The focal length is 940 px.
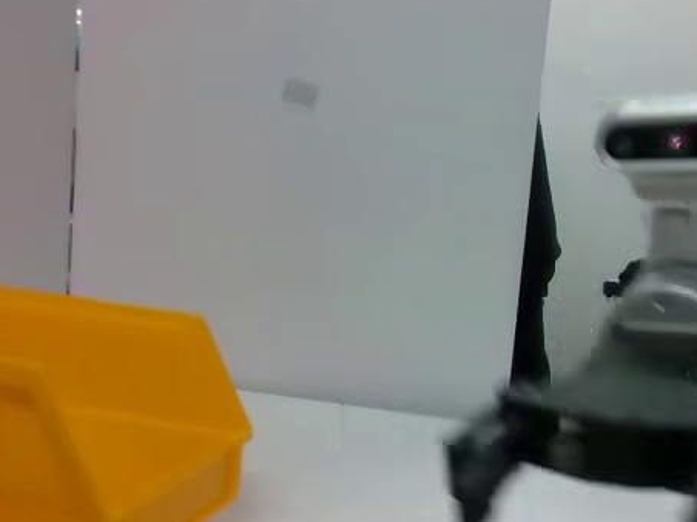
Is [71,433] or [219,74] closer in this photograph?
[71,433]

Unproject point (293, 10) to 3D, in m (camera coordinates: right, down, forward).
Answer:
(-0.047, -0.215, 0.813)

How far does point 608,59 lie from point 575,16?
15.7 cm

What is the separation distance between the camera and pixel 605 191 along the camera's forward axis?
278.9 cm

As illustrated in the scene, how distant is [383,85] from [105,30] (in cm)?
25.4

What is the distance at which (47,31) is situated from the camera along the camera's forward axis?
2.686 ft

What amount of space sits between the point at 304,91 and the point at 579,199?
2.12m

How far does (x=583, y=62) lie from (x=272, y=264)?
2.13 metres

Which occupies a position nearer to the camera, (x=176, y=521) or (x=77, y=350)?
(x=176, y=521)

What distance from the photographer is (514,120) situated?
0.79 m

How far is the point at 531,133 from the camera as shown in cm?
78.3

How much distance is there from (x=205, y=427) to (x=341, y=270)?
1.076 ft

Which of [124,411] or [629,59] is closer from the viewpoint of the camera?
[124,411]

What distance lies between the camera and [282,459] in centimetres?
66.5

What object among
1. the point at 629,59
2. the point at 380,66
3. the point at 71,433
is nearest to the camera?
the point at 71,433

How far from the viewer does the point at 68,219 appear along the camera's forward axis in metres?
0.88

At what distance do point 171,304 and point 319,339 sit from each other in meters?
0.14

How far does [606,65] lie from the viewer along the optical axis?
8.957ft

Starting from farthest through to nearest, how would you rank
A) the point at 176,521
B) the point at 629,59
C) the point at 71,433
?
the point at 629,59 → the point at 176,521 → the point at 71,433

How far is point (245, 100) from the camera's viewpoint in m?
0.83

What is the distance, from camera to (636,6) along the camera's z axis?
2689 mm

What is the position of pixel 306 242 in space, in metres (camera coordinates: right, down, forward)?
(-0.038, -0.016, 0.833)

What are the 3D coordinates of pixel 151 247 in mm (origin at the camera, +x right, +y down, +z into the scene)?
(-179, -13, 864)
